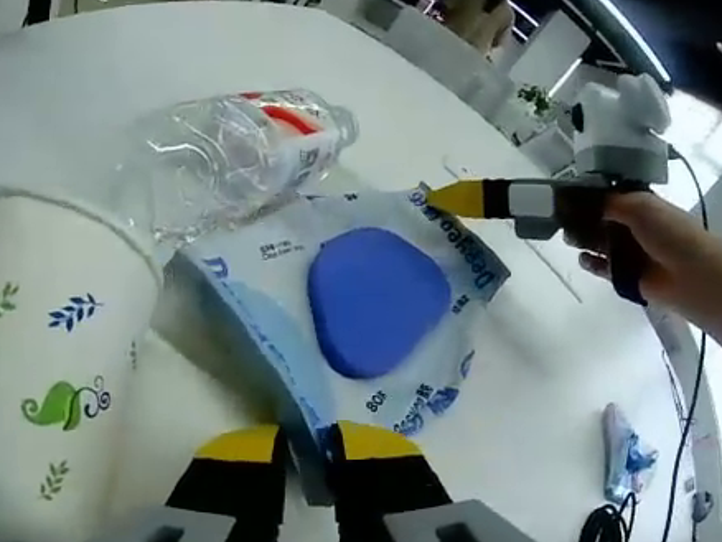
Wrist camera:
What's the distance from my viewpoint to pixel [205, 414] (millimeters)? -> 108 mm
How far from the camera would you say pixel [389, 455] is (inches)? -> 3 in
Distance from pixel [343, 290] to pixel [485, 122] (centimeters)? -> 86 cm
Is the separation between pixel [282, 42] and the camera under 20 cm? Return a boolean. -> false
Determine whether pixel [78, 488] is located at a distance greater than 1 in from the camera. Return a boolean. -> true
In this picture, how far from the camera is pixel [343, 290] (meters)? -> 0.16 m
